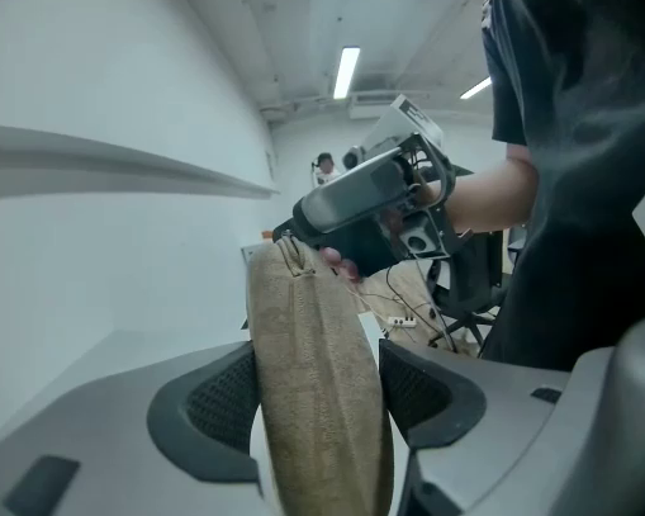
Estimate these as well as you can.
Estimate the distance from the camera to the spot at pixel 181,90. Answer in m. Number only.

0.89

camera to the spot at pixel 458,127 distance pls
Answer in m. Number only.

4.01

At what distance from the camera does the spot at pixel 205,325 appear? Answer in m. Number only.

1.24

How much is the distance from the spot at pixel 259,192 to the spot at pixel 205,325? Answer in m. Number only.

2.53

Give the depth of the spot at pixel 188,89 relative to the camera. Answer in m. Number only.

0.97

